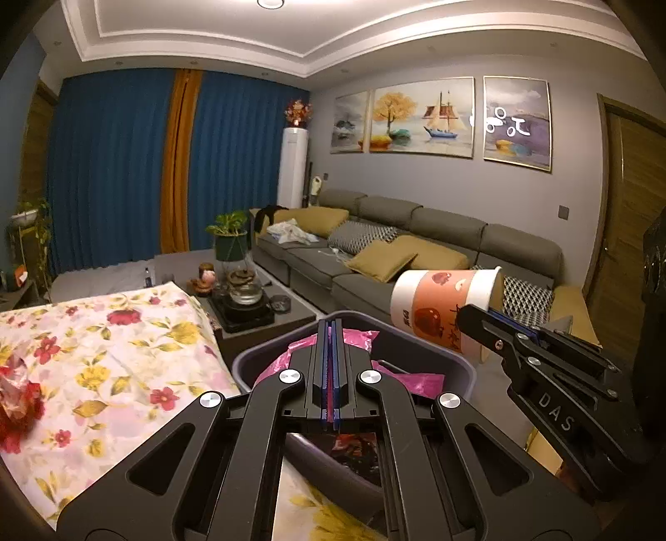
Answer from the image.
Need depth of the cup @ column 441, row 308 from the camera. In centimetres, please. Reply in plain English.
From the lens, the cup @ column 441, row 308 is about 16.0 centimetres away.
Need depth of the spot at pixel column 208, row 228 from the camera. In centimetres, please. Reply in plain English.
The z-distance from the camera to the spot at pixel column 208, row 228 is 131.0 centimetres.
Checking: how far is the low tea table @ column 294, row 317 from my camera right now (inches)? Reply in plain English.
The range from the camera to the low tea table @ column 294, row 317 is 43.6 inches.
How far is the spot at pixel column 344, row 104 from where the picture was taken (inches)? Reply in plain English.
The distance between the lens and the spot at pixel column 344, row 104 is 108.3 inches.
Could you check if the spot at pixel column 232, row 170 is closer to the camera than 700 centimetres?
Yes
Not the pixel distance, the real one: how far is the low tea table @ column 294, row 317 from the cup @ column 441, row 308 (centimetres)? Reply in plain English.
The distance of the low tea table @ column 294, row 317 from the cup @ column 441, row 308 is about 99.7 centimetres.
